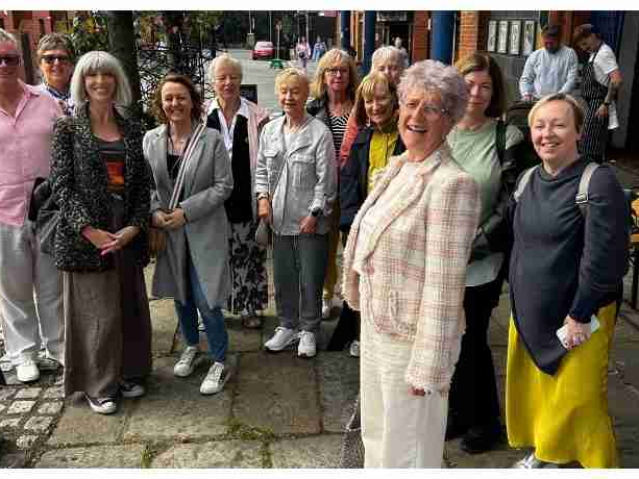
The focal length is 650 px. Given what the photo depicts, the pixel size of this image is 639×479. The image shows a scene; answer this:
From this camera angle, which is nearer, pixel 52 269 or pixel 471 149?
pixel 471 149

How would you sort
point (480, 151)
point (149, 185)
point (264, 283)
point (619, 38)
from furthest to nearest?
point (619, 38) → point (264, 283) → point (149, 185) → point (480, 151)

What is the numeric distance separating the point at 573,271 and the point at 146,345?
8.07 feet

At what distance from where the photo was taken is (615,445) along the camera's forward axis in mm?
3033

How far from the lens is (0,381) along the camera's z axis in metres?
3.20

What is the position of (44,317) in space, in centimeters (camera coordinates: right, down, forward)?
(-169, 48, 398)

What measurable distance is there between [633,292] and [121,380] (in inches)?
146

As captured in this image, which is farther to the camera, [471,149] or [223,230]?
[223,230]

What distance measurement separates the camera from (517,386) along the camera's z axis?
2.97 metres

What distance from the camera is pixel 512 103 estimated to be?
3268 millimetres

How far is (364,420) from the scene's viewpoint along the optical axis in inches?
104

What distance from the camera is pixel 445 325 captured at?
220cm

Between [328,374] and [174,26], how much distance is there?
506cm

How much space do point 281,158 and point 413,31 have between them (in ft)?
71.3

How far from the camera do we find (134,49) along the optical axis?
5985 mm

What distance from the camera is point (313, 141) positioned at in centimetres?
390

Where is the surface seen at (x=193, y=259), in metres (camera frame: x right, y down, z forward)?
(-0.72, 0.12, 3.72)

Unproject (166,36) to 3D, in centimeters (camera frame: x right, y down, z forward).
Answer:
(-178, -235, 751)

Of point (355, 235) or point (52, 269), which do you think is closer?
point (355, 235)

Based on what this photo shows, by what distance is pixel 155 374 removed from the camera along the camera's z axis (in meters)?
4.08

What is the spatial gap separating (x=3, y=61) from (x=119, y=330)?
162cm

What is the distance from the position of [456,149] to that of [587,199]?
0.72 metres

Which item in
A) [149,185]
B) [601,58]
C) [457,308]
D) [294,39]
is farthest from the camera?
[294,39]
